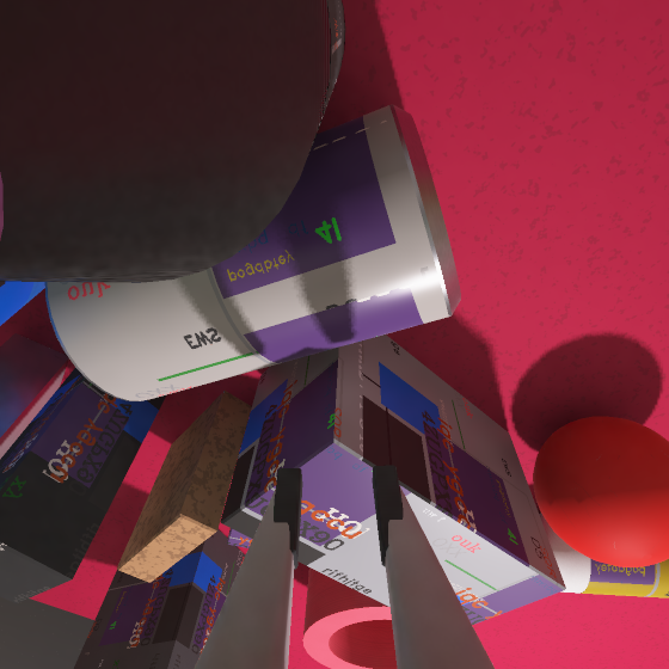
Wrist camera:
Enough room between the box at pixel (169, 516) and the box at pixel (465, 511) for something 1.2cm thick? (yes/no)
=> yes
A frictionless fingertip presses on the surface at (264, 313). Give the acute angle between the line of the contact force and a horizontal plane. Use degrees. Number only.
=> 89
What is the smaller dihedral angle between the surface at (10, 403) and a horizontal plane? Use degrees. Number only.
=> 90
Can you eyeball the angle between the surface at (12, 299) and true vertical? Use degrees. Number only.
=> 1
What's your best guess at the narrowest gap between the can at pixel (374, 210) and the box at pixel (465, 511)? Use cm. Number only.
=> 0.5
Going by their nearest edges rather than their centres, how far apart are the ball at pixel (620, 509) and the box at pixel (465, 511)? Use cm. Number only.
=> 0.5
